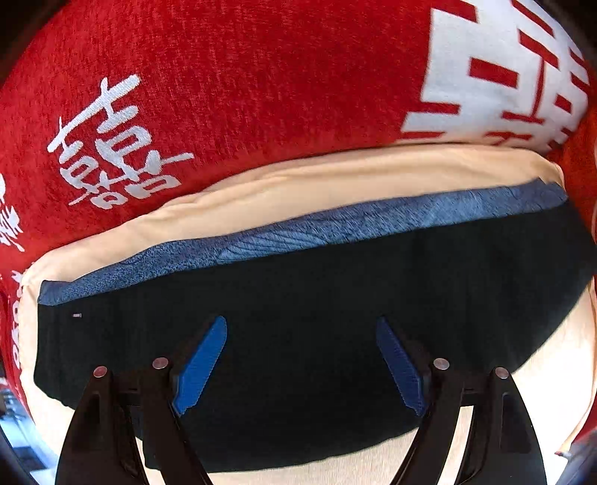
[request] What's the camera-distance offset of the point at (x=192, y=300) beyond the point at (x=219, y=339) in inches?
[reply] 2.6
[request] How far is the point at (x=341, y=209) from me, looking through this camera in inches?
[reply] 7.4
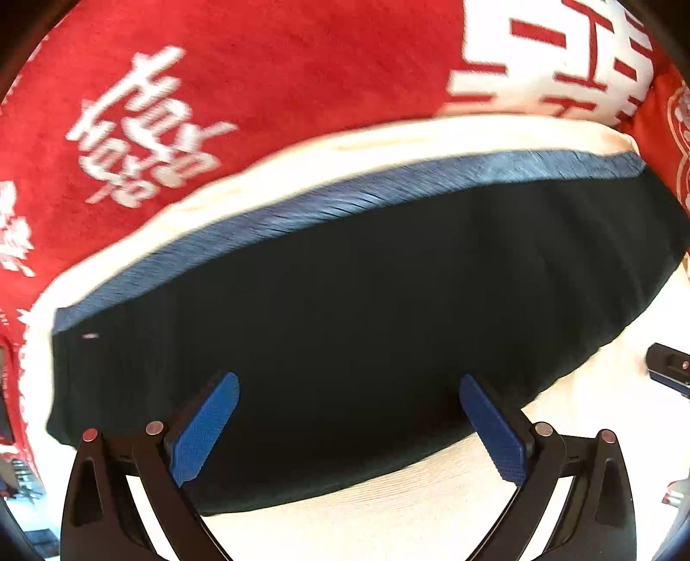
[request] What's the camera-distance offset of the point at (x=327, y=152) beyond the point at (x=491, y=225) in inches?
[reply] 1.4
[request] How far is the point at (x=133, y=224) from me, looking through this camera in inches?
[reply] 8.6
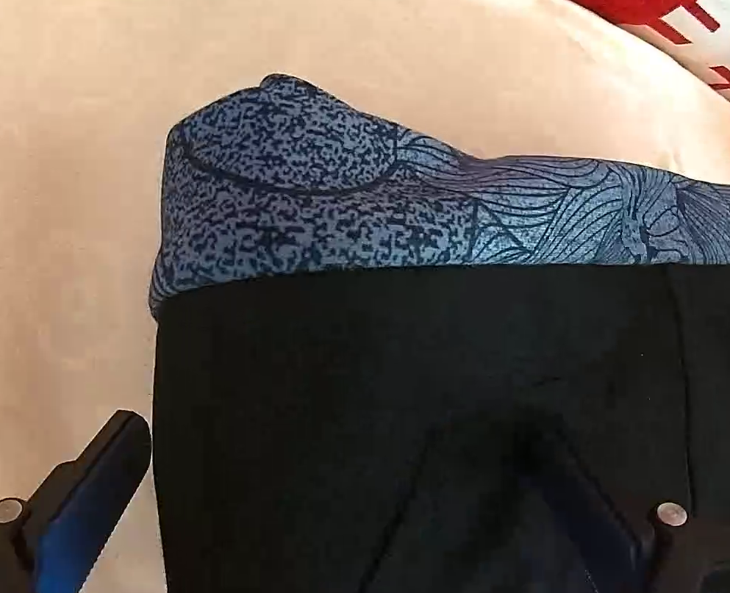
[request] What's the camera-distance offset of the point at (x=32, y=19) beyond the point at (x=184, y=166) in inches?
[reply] 2.0
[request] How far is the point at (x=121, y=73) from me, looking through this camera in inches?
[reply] 5.8
